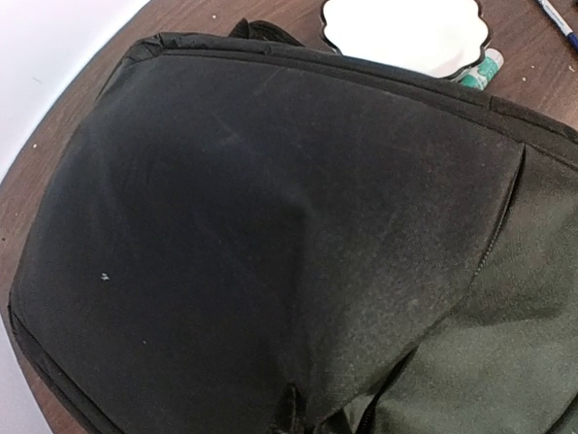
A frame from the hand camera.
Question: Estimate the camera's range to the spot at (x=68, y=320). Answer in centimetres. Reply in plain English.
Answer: The range from the camera to the spot at (x=68, y=320) is 16.4 centimetres.

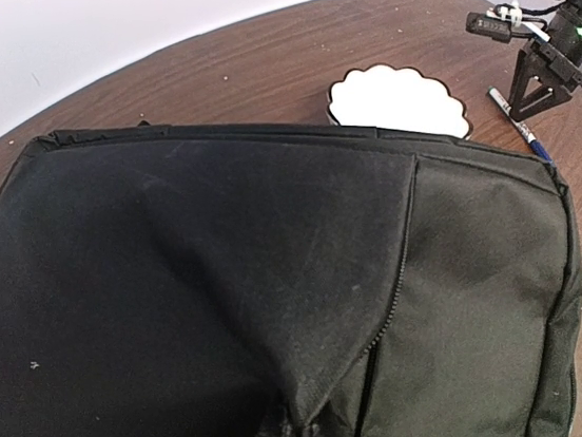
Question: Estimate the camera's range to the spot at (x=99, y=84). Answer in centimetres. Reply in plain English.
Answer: The range from the camera to the spot at (x=99, y=84) is 42.3 centimetres.

